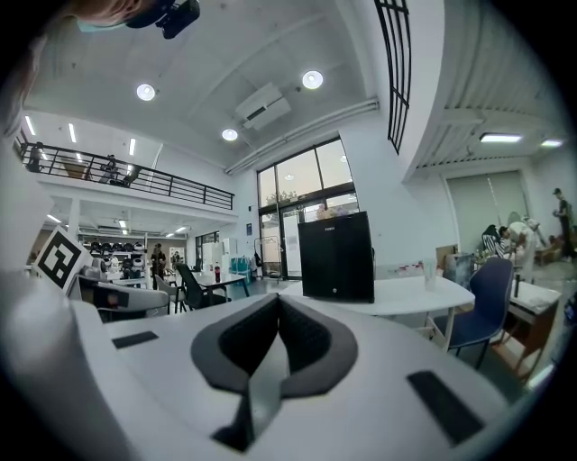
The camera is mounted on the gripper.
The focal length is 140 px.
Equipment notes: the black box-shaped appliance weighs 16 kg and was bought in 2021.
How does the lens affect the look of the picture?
The wide fisheye lens bends straight lines and leaves the corners dark.

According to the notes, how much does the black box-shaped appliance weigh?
16 kg

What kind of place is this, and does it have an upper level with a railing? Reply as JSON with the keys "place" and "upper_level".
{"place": "large indoor workspace", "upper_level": true}

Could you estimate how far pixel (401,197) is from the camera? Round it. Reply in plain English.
Pixel (401,197) appears at a camera distance of 269 cm.

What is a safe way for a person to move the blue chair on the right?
Hold its backrest and lift gently

